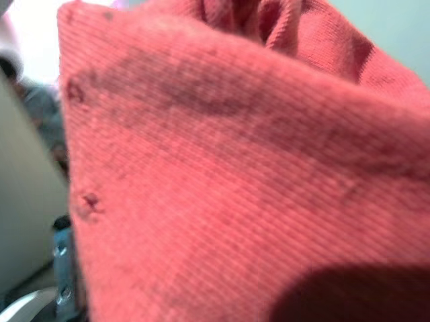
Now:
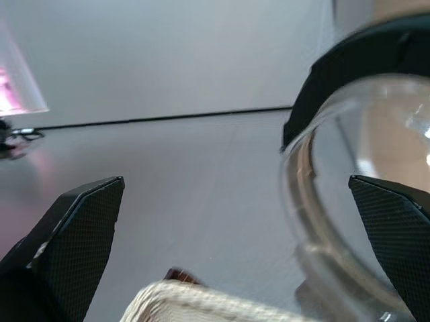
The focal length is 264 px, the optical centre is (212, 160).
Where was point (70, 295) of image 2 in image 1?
on the gripper
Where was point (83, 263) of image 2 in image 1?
on the gripper
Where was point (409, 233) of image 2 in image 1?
on the gripper
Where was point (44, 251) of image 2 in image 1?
on the gripper
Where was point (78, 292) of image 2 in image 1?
on the gripper
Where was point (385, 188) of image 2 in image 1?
on the gripper
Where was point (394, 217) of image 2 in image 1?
on the gripper
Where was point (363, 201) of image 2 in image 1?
on the gripper
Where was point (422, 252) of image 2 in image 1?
on the gripper
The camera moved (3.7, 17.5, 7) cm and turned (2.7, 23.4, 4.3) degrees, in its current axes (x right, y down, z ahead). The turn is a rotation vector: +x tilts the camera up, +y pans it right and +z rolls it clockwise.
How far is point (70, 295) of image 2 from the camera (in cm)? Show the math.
In image 1: it moves with the camera, so can't triangulate
Depth: about 6.8 cm
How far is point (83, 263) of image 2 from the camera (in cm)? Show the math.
In image 1: it moves with the camera, so can't triangulate
Depth: about 7.5 cm
